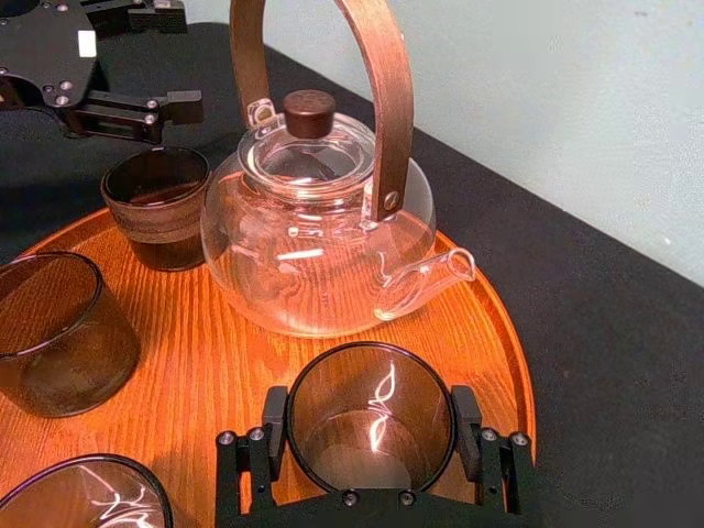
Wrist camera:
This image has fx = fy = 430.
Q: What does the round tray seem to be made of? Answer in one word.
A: Wood
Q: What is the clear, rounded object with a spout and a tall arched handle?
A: A glass teapot
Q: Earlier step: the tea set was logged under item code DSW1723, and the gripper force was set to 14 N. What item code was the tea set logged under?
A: The tea set was logged under item code DSW1723.
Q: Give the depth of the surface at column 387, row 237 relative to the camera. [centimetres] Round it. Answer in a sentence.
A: I'd say 22 centimeters.
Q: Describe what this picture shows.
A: A black gripper holds a dark tinted glass cup over a round wooden tray that also has a clear glass teapot and other tinted cups, with part of another robot arm at the upper left.
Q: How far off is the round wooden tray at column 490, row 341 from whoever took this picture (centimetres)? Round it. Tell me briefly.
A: Looks like 26 centimeters.
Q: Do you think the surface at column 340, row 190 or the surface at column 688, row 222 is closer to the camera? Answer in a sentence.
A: The surface at column 340, row 190 sits closer.
